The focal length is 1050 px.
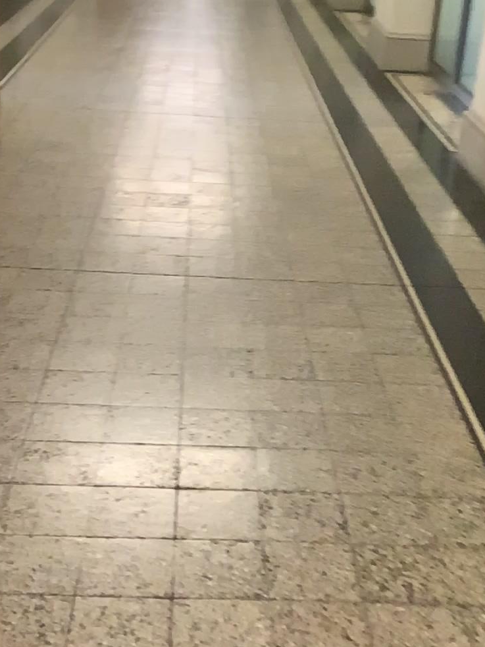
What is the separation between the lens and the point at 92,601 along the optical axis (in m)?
2.18

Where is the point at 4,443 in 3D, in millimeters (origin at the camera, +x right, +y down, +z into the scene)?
(-612, 306, 2717)

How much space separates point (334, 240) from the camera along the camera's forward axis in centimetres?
427

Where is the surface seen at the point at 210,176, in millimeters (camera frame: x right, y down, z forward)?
(-148, -697, 4948)

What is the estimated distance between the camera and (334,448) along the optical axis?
2795mm

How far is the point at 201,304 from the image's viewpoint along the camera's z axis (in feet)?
11.8

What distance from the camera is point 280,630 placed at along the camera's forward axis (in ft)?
7.00

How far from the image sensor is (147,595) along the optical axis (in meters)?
2.21

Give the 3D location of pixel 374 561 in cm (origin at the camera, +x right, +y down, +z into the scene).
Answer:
(29, 53, 236)

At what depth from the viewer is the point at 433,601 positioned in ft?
7.36

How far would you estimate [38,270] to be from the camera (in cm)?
379

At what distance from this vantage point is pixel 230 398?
3.01 metres

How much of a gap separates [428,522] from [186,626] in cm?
68
